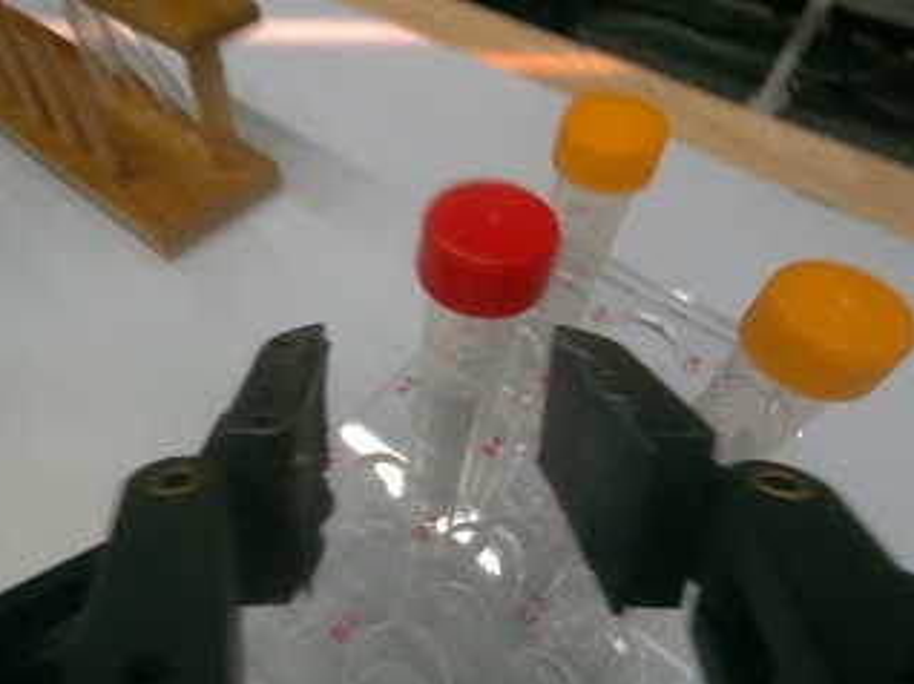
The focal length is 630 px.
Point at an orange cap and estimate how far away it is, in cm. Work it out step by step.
Position in the image: (826, 323)
Endpoints: (788, 386), (867, 277)
Apparent size = √((867 − 788)² + (386 − 277)²) = 135 px
Physical size ≈ 2.1 cm
Depth = focal length × physical size ÷ apparent size = 630 × 2.1 ÷ 135 = 9.8 cm
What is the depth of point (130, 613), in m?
0.05
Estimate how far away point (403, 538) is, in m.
0.19
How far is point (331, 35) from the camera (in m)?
0.39
